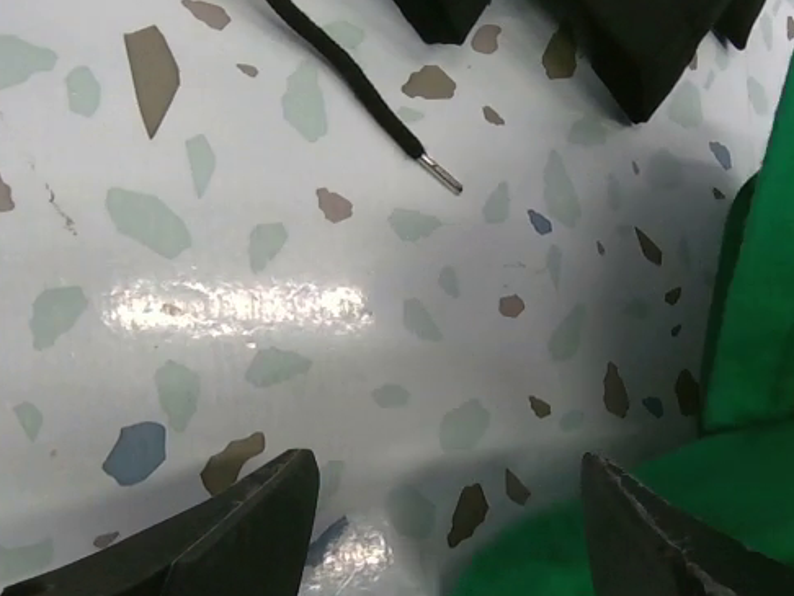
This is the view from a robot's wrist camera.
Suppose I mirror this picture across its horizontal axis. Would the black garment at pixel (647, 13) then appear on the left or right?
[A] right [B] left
A
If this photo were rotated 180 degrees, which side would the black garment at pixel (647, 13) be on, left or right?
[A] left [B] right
A
